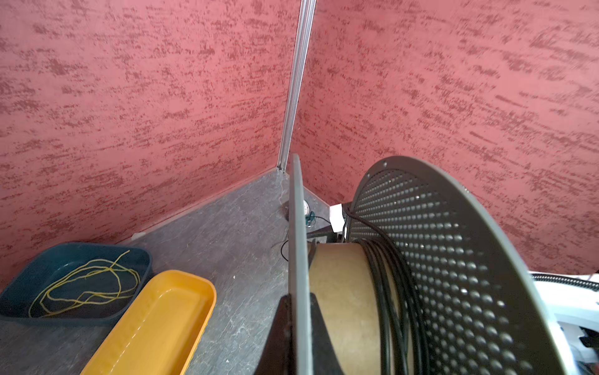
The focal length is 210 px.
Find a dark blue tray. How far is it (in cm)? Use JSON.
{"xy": [69, 255], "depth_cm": 52.0}
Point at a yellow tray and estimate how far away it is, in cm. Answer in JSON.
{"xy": [150, 344], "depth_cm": 45.6}
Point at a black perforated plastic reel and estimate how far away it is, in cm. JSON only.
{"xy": [494, 331], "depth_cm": 6.8}
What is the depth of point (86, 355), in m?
0.429
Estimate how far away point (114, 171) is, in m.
0.514
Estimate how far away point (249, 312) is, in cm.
54.4
